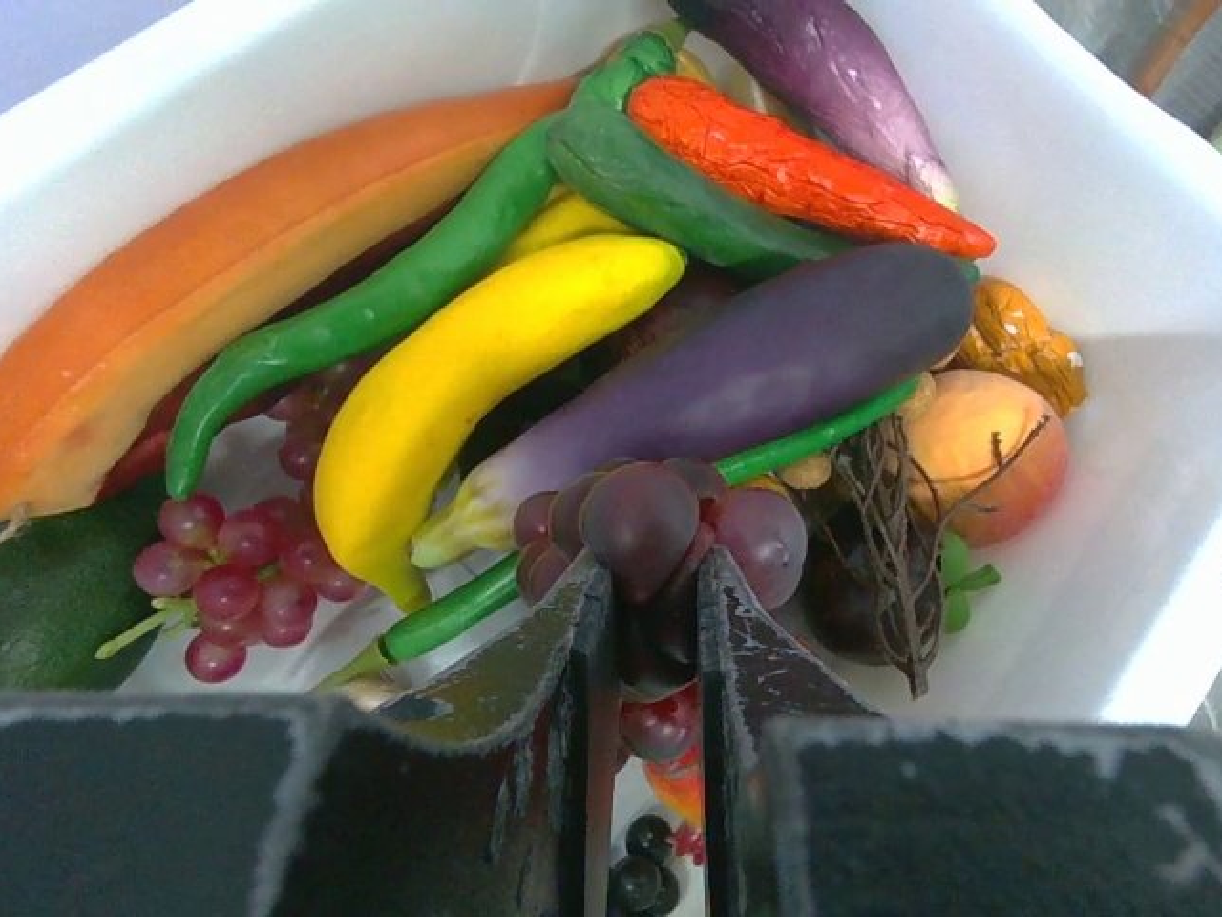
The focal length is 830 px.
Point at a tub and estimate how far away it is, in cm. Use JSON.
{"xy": [1209, 363], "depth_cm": 29.7}
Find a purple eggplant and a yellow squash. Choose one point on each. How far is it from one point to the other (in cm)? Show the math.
Purple eggplant: at (751, 375), depth ~ 25.6 cm
Yellow squash: at (464, 375), depth ~ 25.0 cm
Offset across the image ~ 8.7 cm
Depth offset = 25.6 - 25.0 = 0.6 cm
Straight-line distance = sqrt(offset across the image**2 + depth offset**2) = sqrt(8.7**2 + 0.6**2) = 8.7 cm
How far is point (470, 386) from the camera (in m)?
0.251
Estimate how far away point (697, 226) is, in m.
0.284
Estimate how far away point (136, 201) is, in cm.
22.4
